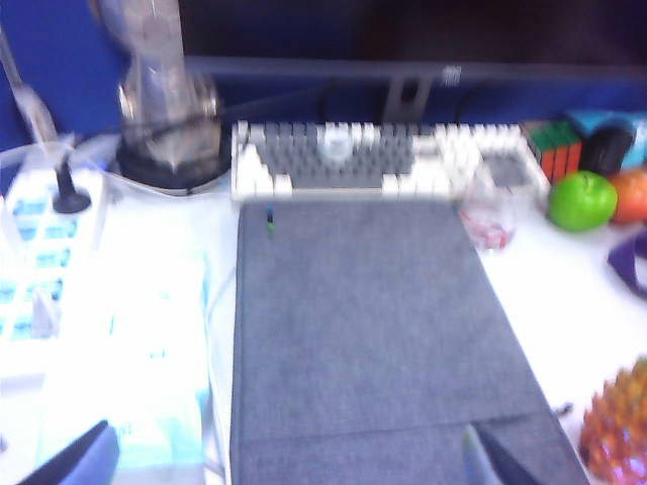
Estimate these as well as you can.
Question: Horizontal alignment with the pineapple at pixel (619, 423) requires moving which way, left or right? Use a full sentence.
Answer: Relative to the end effector, the pineapple at pixel (619, 423) falls on the right.

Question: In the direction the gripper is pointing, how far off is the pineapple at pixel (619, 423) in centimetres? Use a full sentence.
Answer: Counting only the direction the gripper points, the pineapple at pixel (619, 423) is ahead of the jaw tips by 17.7 cm.

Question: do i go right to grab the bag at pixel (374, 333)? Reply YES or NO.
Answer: YES

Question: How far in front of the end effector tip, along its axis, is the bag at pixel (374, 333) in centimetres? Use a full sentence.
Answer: Along the tool axis, the bag at pixel (374, 333) sits beyond the tool tip by 28.2 cm.

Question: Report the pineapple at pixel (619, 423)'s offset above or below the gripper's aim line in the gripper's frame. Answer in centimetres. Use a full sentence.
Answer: The up/down move of the end effector in its own frame that lines it up with the pineapple at pixel (619, 423) is 21.0 cm down.

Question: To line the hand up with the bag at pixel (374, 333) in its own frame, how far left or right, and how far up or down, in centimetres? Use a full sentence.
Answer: The in-plane displacement from the gripper axis to the bag at pixel (374, 333) amounts to 4.8 cm right and 21.2 cm down.

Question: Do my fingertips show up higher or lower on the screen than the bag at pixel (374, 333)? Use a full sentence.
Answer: In the photo, the fingertips appear lower than the bag at pixel (374, 333).

